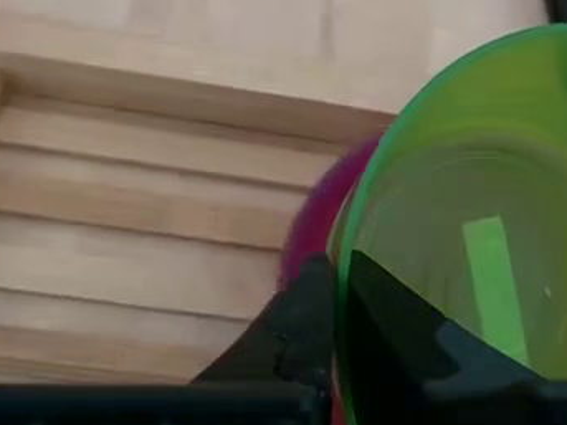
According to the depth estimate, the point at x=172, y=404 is 3.5 cm from the camera.
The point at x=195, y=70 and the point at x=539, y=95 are 12.0 cm apart.
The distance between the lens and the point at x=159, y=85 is 19.8 cm.
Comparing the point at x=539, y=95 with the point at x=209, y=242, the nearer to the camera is the point at x=539, y=95.
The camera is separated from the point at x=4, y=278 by 18.4 cm.
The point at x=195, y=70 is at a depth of 19.7 cm.
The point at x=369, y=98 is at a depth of 20.5 cm.
